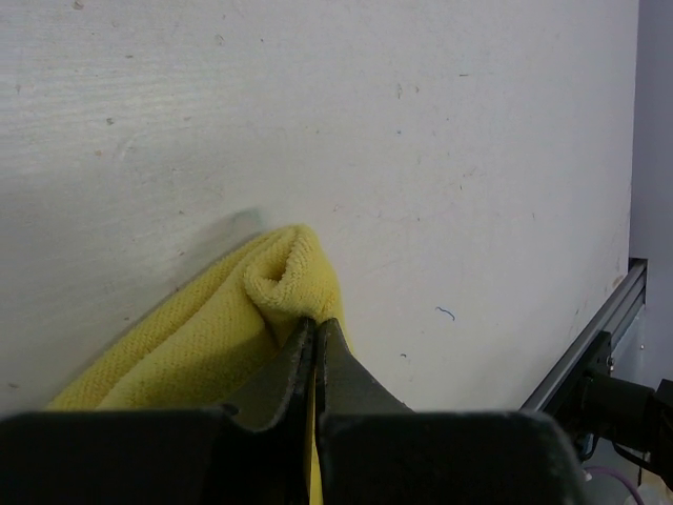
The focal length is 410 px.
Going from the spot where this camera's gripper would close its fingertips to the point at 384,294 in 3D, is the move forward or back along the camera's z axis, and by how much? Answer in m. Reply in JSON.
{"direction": "forward", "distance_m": 0.066}

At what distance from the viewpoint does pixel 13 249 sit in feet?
0.356

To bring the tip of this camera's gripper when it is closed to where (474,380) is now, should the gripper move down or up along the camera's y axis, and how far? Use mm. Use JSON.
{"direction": "down", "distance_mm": 65}

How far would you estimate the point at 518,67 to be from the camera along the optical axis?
291 mm

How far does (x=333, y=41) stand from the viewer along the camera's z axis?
0.175 m

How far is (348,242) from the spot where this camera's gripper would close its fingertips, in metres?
0.055

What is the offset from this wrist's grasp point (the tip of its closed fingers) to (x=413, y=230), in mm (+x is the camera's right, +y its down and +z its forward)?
(47, -38, 77)

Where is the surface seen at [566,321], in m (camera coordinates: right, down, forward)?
(0.227, 0.067, 0.415)

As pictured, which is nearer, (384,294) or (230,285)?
(230,285)

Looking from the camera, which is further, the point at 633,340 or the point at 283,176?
the point at 633,340

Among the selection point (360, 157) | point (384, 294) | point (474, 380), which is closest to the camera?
point (360, 157)

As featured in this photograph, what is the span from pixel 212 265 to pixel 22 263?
0.055 m

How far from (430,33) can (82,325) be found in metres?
0.211

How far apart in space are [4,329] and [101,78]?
7.5cm

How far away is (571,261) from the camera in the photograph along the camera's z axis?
0.406m

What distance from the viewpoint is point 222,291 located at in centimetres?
13.6

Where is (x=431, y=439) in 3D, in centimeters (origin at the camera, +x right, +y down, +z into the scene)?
(0.7, 1.4, 3.2)

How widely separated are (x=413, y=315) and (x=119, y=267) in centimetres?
15.6

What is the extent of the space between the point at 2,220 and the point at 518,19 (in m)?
0.318

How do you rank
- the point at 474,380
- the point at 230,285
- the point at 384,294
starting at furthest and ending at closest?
1. the point at 474,380
2. the point at 384,294
3. the point at 230,285

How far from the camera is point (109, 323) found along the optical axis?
0.126 metres

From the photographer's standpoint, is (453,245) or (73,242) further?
(453,245)

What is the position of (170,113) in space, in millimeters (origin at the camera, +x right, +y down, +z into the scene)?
(-56, -46, 132)

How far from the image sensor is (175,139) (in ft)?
0.440

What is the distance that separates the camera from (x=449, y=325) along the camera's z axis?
10.28 inches

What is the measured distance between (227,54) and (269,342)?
10.2 cm

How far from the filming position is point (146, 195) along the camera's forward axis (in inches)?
5.12
